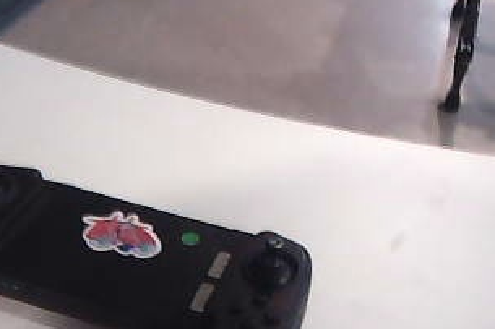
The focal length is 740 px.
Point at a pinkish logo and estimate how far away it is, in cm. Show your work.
Position in the image: (120, 234)
Edges: (85, 226), (160, 240)
Size in pixels = sqrt((160 - 85)^2 + (240 - 226)^2) = 76 px
Physical size: about 4.4 cm
Distance from the camera = focal length * physical size / size in pixels = 740 * 4.4 / 76 = 42.8 cm
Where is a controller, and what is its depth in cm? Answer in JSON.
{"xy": [215, 290], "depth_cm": 38.0}
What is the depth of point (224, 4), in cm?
223.1
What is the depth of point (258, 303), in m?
0.371
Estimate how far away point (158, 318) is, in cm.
37.5
